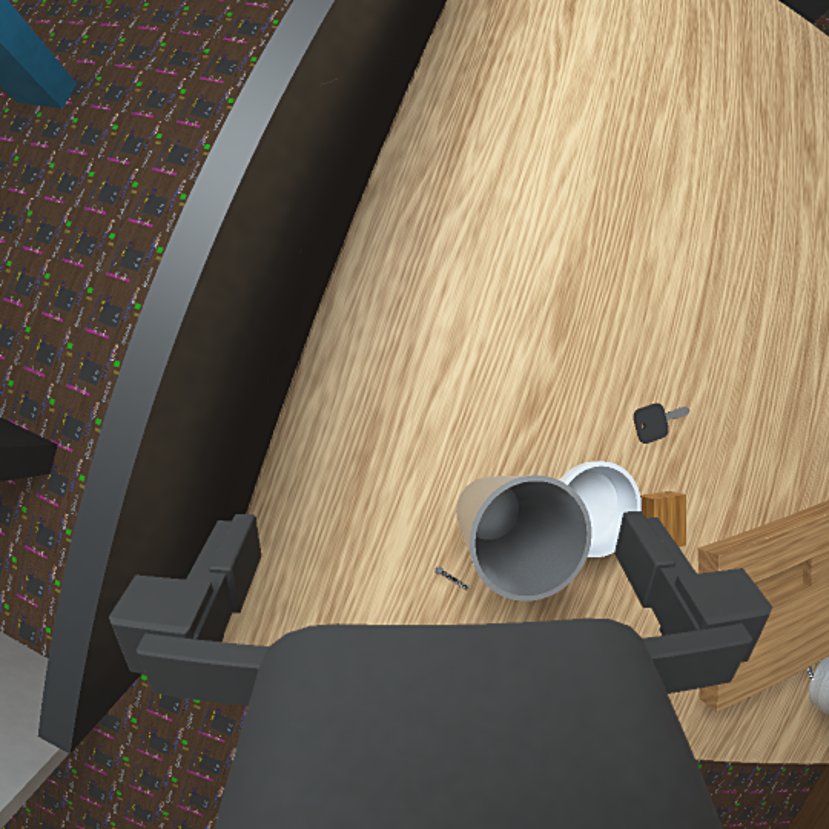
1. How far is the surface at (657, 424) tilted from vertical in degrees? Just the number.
90
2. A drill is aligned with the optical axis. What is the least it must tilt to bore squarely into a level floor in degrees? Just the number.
5
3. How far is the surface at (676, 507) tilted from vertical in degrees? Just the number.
90
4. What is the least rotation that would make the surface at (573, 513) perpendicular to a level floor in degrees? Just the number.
6
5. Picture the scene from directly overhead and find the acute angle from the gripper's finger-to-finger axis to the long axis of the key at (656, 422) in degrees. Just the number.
16
